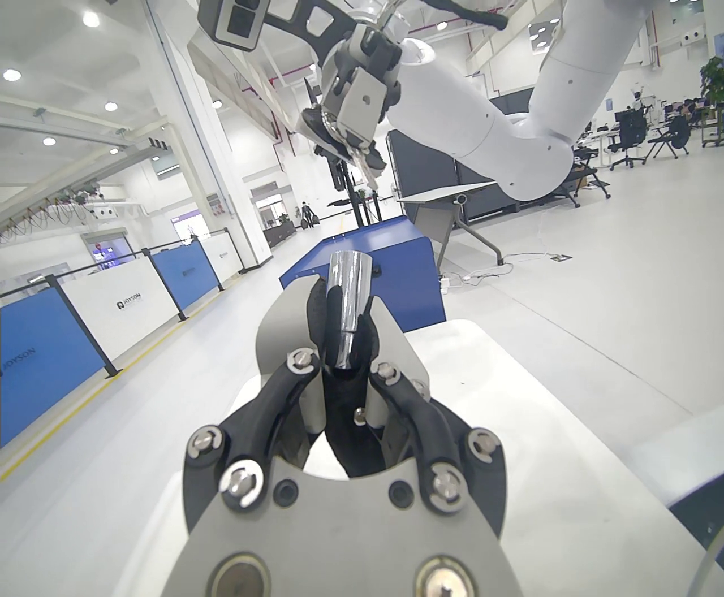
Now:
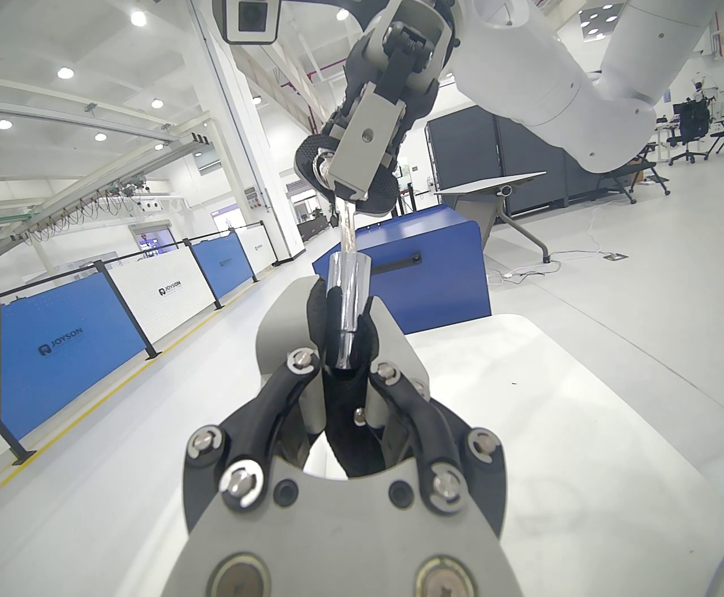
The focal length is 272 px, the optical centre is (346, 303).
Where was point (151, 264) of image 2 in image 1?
[108, 277]
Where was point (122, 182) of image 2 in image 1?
[73, 190]
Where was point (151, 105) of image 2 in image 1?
[105, 108]
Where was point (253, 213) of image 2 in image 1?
[216, 220]
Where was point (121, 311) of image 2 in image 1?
[77, 327]
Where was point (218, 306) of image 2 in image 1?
[182, 318]
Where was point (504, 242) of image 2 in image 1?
[463, 246]
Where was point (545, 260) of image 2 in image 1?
[499, 262]
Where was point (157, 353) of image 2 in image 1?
[117, 370]
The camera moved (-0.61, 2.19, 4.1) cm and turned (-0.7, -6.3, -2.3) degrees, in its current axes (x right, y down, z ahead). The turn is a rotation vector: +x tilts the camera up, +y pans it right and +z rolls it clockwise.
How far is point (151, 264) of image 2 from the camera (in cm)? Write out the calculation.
Same point in image 1: (108, 277)
Lens distortion: too large to triangulate
Estimated depth: about 333.7 cm
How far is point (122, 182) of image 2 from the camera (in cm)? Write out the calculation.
Same point in image 1: (73, 190)
Lens distortion: too large to triangulate
Estimated depth: about 517.4 cm
